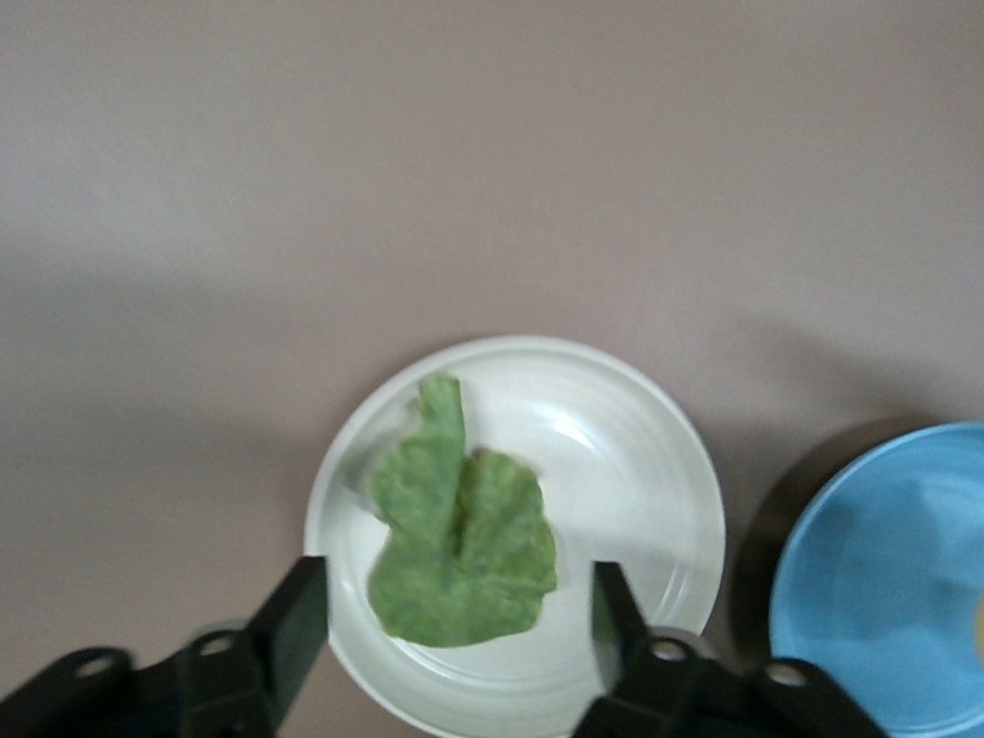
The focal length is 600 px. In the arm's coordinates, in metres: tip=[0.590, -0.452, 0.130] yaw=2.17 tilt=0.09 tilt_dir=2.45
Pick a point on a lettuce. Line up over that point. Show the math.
Lettuce: at (457, 541)
Where the gripper would land: (454, 496)
Offset right in the image ≈ 0.001 m
Offset up in the image ≈ -0.024 m
Image right, in the arm's axes = (cos(yaw), sin(yaw)) = (cos(2.17), sin(2.17)) = (-0.564, 0.826)
Image up, in the arm's axes = (-sin(yaw), cos(yaw)) = (-0.826, -0.564)
Move = offset right × image right + offset up × image up = 0.001 × (-0.564, 0.826) + (-0.024) × (-0.826, -0.564) = (0.019, 0.014) m
Target = tip + move = (0.590, -0.452) + (0.019, 0.014) = (0.609, -0.438) m
Length of the move = √(0.019² + 0.014²) = 0.024 m
Lined up already (within 0.02 m)? 0.024 ≥ 0.02, so no
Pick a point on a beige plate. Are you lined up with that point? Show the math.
Beige plate: at (644, 475)
Where the gripper would land: (454, 496)
Offset right in the image ≈ 0.092 m
Offset up in the image ≈ 0.004 m
Image right, in the arm's axes = (cos(yaw), sin(yaw)) = (cos(2.17), sin(2.17)) = (-0.564, 0.826)
Image up, in the arm's axes = (-sin(yaw), cos(yaw)) = (-0.826, -0.564)
Move = offset right × image right + offset up × image up = 0.092 × (-0.564, 0.826) + 0.004 × (-0.826, -0.564) = (-0.055, 0.074) m
Target = tip + move = (0.590, -0.452) + (-0.055, 0.074) = (0.535, -0.378) m
Length of the move = √((-0.055)² + 0.074²) = 0.092 m
Lined up (within 0.02 m)? 0.092 ≥ 0.02, so no
